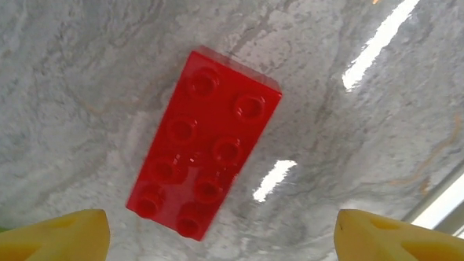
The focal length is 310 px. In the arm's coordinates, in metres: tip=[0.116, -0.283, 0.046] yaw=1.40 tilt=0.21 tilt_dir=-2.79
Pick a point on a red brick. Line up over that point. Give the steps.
Red brick: pixel (205, 141)
Spot straight below the gripper: (225, 203)
Gap right in the image ≈ -0.007 m
Gap up in the image ≈ 0.021 m
Image right, in the arm's axes = (cos(yaw), sin(yaw)) = (cos(1.40), sin(1.40)) = (0.170, 0.985)
Image up, in the arm's axes = (-sin(yaw), cos(yaw)) = (-0.985, 0.170)
Move = gap right × image right + gap up × image up = -0.007 × (0.170, 0.985) + 0.021 × (-0.985, 0.170) = (-0.022, -0.003) m
New position = tip + move = (0.116, -0.283) + (-0.022, -0.003) = (0.094, -0.286) m
Distance to move = √((-0.022)² + (-0.003)²) = 0.022 m
Lined up to begin with (within 0.02 m)? 0.022 ≥ 0.02, so no
